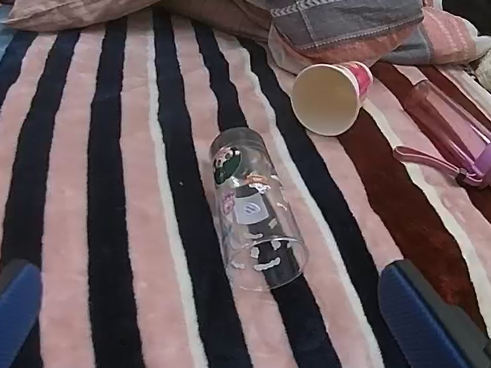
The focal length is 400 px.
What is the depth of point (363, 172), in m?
0.415
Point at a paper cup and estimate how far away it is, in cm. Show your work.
Pixel: (327, 94)
Edges: (295, 80), (360, 107)
Span in the image = √((360 − 295)² + (107 − 80)²) = 70 px
Physical span ≈ 8.0 cm
Distance = focal length × physical span / span in the image = 400 × 8.0 / 70 = 45.7 cm
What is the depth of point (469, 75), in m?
0.759
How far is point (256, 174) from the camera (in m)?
0.321
